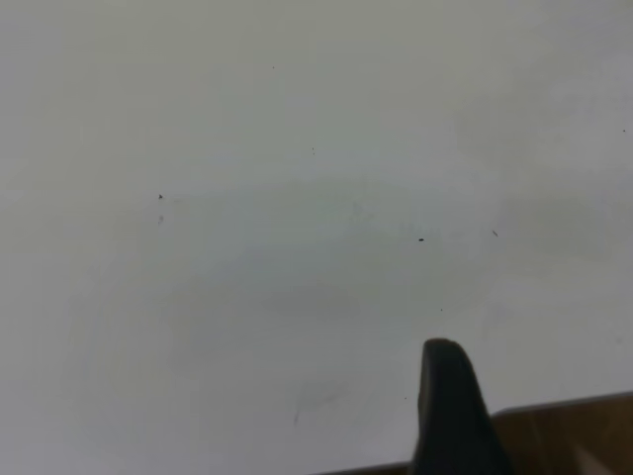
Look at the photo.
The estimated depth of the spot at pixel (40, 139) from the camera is 518 mm.
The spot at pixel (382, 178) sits 496 mm from the camera.
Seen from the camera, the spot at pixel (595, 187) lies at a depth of 487 mm.
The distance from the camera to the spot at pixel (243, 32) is 569 mm.
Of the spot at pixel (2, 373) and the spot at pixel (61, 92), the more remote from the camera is the spot at pixel (61, 92).
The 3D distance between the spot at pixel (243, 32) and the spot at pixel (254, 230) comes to 209 mm.
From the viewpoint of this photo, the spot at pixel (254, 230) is 477 mm away.
